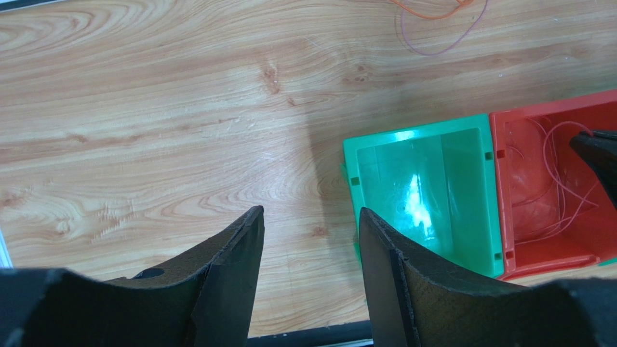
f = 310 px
> How far ahead, along the approach direction, is the red plastic bin @ [545, 248] from the gripper fingers?
7.1 cm.
> From the wrist camera, does the red plastic bin @ [545, 248] show up left or right of the gripper?
Right.
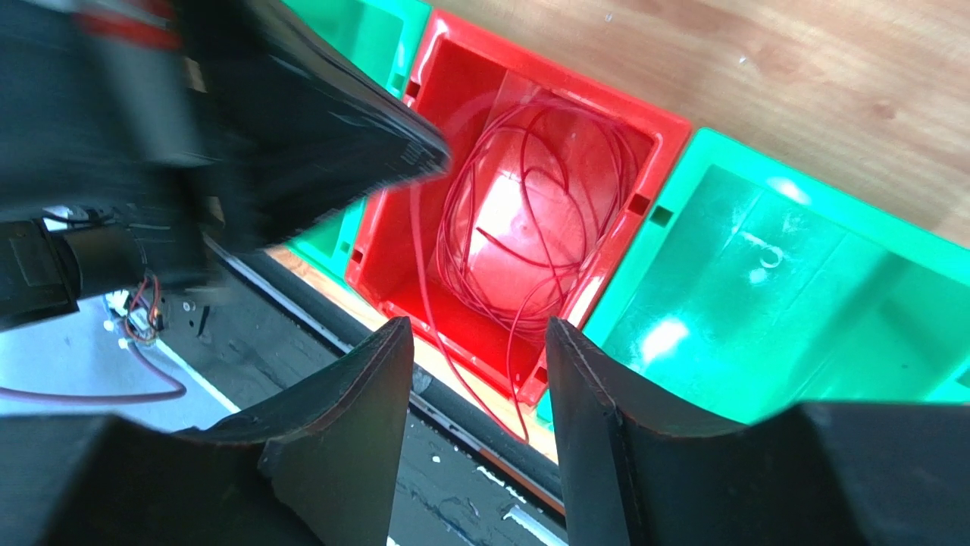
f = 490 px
> How far ahead, along the approach direction, is the red plastic bin @ [476, 76] from the gripper fingers?
15.9 cm.
> From the wrist camera, does the green bin @ [786, 298] show up left or right of the gripper?
Right.
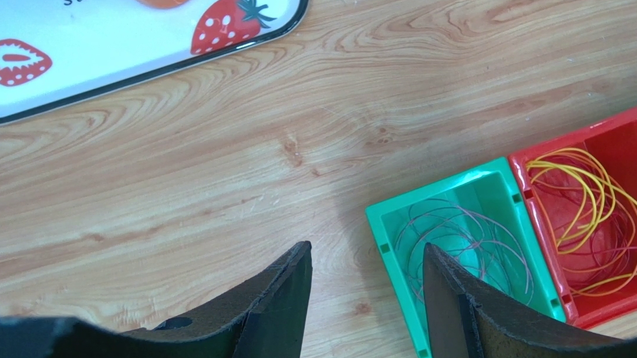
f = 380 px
> How far ahead, along the approach direction, is the strawberry tray @ [83, 42] from the gripper fingers?
27.7 cm.
> From the wrist camera, does the strawberry tray @ [83, 42] show up left or right of the gripper?
Left.
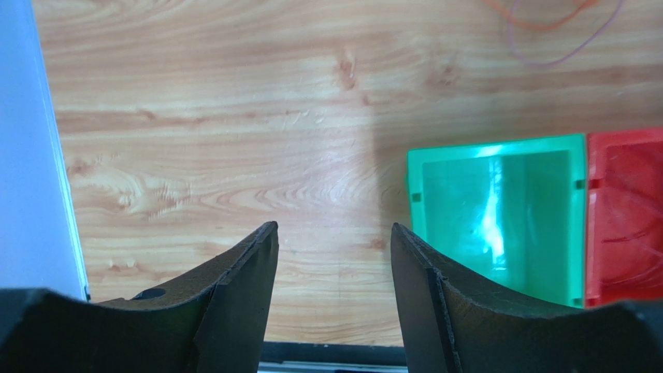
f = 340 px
> How far ahead, along the approach direction, is the red plastic bin @ [636, 223] from the gripper fingers?
9.2 cm.
> From the wrist camera, does the red plastic bin @ [636, 223] show up left or right of the gripper?
Right.
